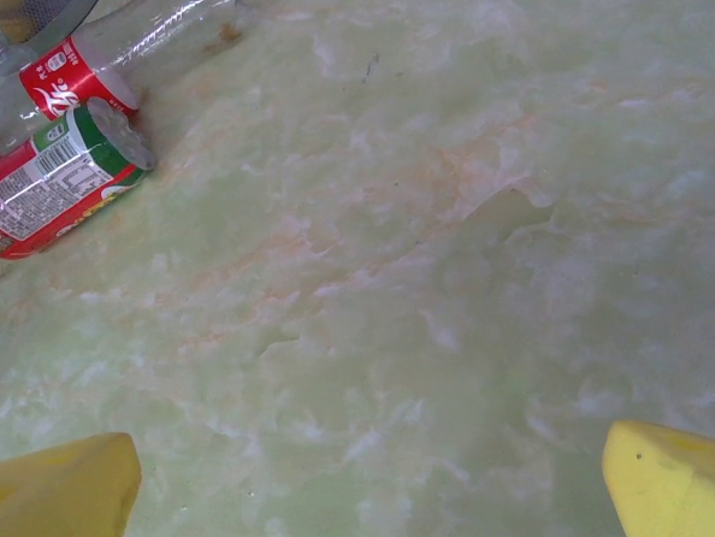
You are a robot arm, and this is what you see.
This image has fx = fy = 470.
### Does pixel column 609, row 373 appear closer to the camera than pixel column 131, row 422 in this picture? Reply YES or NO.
YES

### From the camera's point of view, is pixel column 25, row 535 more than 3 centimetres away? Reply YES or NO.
YES

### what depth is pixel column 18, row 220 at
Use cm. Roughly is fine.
31 centimetres

